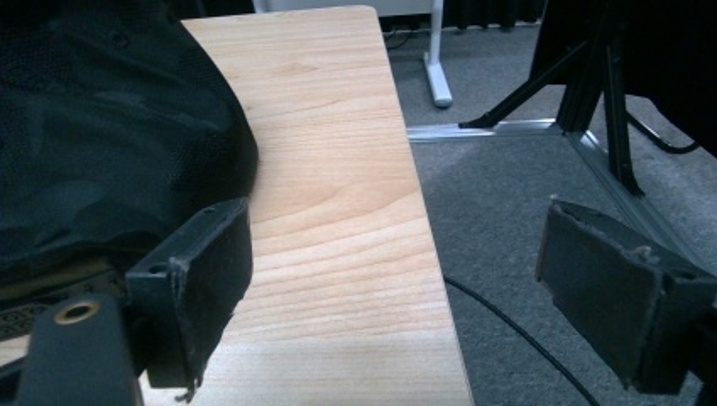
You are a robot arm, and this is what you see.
(1) I'm wondering how far the surface at column 257, row 156 is from the surface at column 369, row 185.
Solution: I'd say 0.066 meters.
(2) Given the surface at column 369, row 185 and the surface at column 638, row 29, return the one closer to the camera.
Solution: The surface at column 369, row 185 is closer to the camera.
(3) If you stretched a string from the surface at column 103, row 242 straight to the surface at column 646, row 362, how long would it be?
Solution: ~0.156 meters
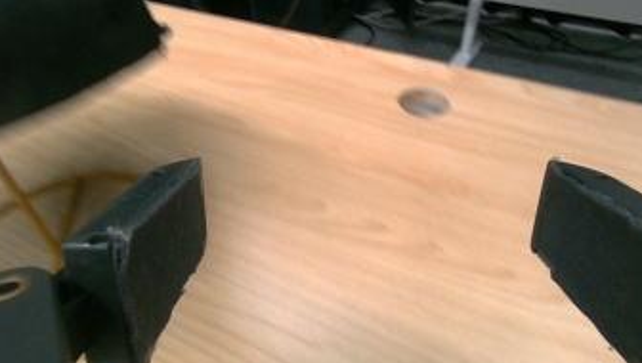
(4) I'm wondering how far the surface at column 222, row 155 is from the surface at column 509, row 226.
Solution: I'd say 0.232 meters.
(5) Given the surface at column 260, row 16 and the surface at column 222, row 155, return the one closer to the camera.
Solution: The surface at column 222, row 155 is closer to the camera.
(6) If you stretched a string from the surface at column 430, row 117 straight to the surface at column 329, row 272, how long would it be?
Solution: ~0.193 meters
